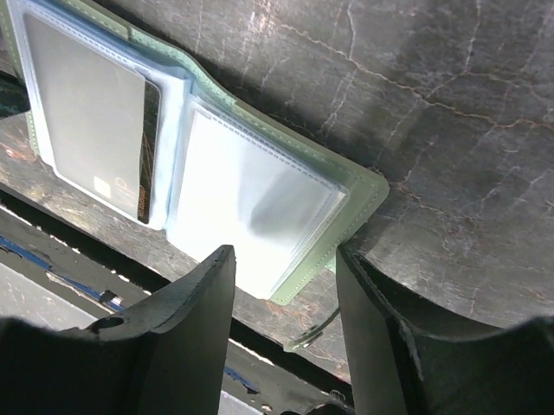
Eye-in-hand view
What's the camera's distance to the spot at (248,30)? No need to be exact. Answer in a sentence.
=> The camera sees the spot at (248,30) at a depth of 11 centimeters.
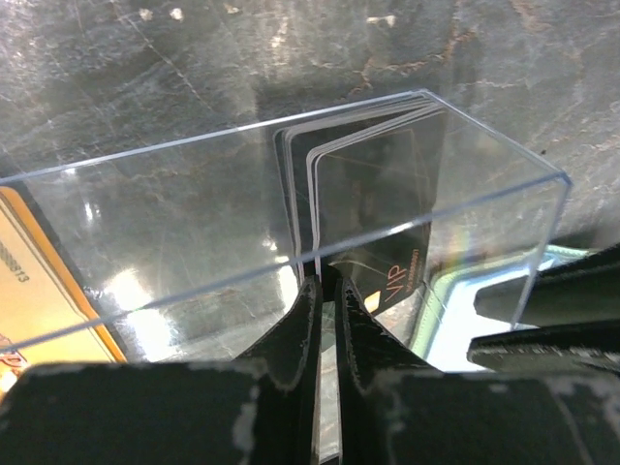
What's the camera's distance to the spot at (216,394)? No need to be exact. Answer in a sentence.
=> The camera sees the spot at (216,394) at a depth of 3 centimeters.
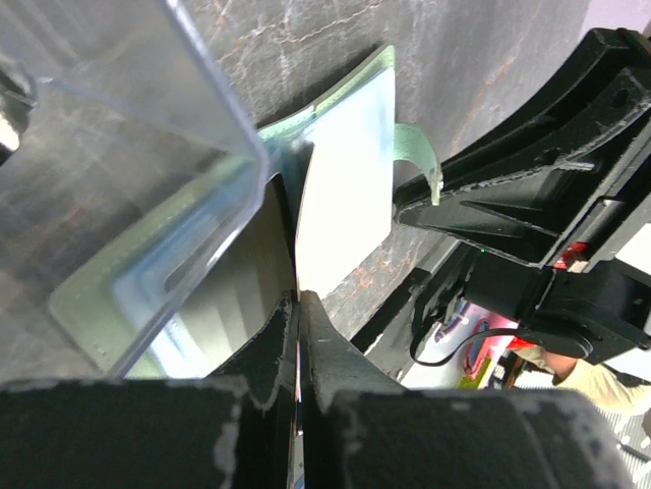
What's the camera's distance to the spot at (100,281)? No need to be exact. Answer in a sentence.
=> The camera sees the spot at (100,281) at a depth of 12 centimeters.
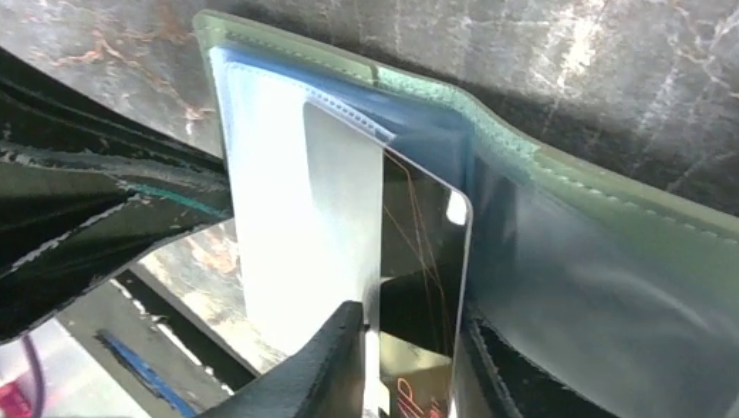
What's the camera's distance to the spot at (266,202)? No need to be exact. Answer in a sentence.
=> The camera sees the spot at (266,202) at a depth of 16 centimeters.
